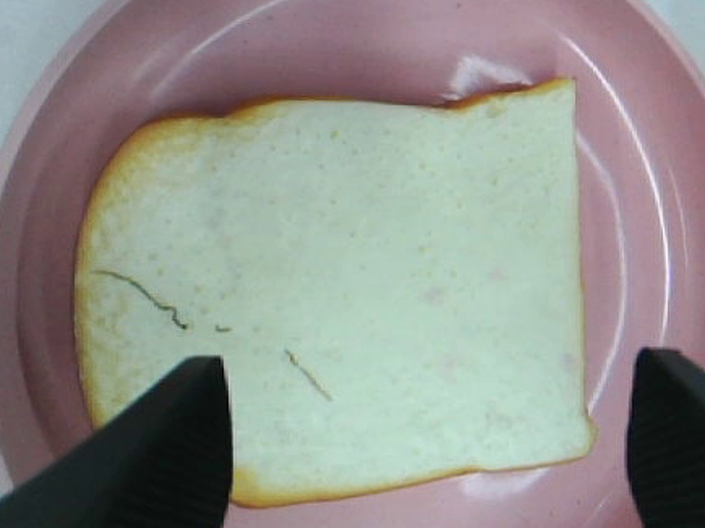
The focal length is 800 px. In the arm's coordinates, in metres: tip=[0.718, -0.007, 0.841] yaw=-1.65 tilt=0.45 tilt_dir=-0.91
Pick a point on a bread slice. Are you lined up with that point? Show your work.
Bread slice: at (371, 258)
Going straight down, the gripper lands at: (309, 305)
Gap right in the image: about 0.016 m
Gap up in the image: about 0.011 m
Image right, in the arm's axes = (cos(yaw), sin(yaw)) = (cos(-1.65), sin(-1.65)) = (-0.079, -0.997)
Image up, in the arm's axes = (-sin(yaw), cos(yaw)) = (0.997, -0.079)
Move = gap right * image right + gap up * image up = 0.016 * (-0.079, -0.997) + 0.011 * (0.997, -0.079) = (0.010, -0.017) m
Goal = tip + move = (0.718, -0.007) + (0.010, -0.017) = (0.728, -0.024) m
Length of the move = sqrt(0.010^2 + (-0.017)^2) = 0.01972 m
Lined up (within 0.02 m)? 0.01972 < 0.02, so yes
